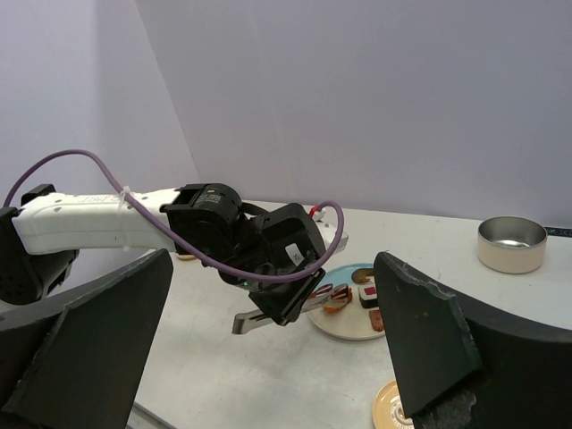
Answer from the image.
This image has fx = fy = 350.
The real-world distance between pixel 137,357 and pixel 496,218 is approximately 78 centimetres.
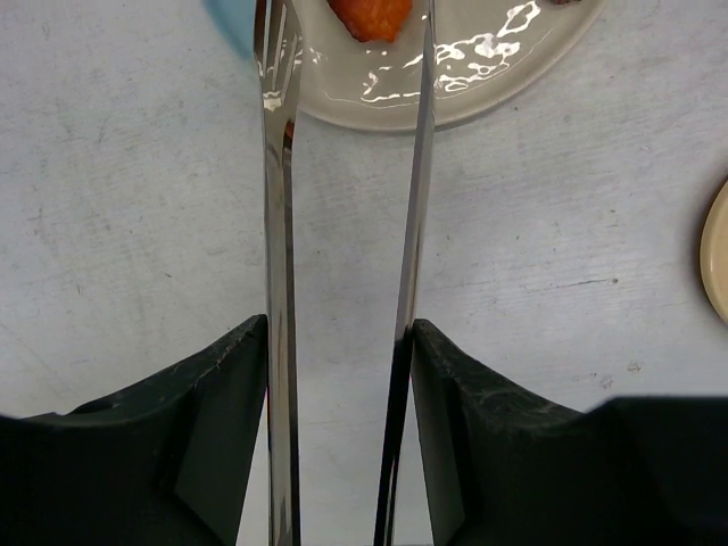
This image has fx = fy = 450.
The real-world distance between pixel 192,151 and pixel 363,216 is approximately 10 centimetres.
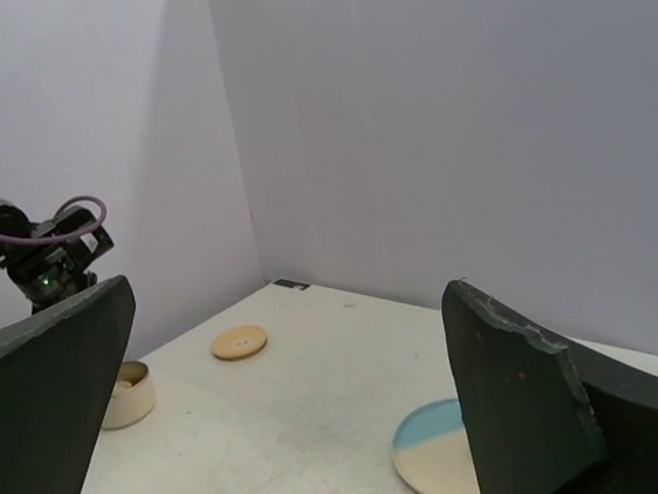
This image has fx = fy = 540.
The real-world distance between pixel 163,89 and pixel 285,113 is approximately 27 centimetres.
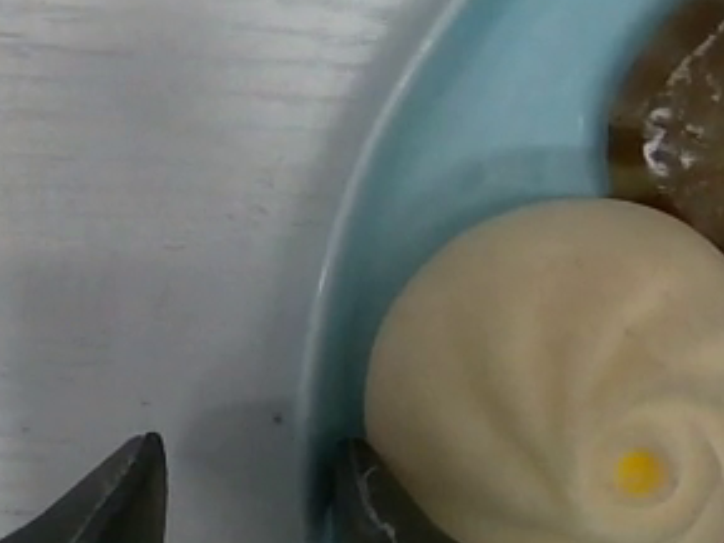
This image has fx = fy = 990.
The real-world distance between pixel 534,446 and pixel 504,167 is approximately 4 centimetres.
